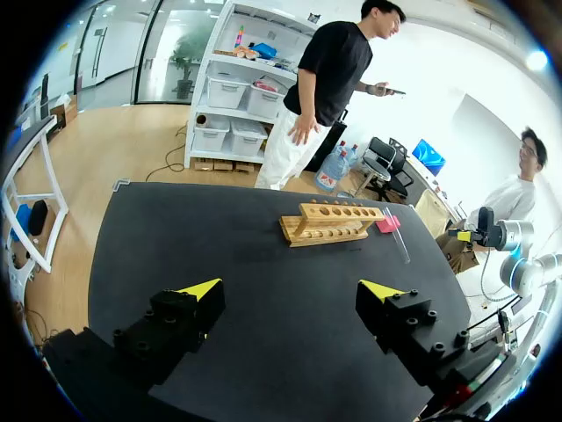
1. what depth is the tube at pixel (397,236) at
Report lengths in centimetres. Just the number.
56.4
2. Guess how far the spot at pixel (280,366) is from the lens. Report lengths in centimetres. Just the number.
19.7
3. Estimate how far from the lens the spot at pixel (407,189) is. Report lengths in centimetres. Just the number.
243.8
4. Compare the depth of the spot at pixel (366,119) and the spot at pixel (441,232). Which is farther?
spot at pixel (366,119)
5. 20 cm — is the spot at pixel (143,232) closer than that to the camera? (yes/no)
No
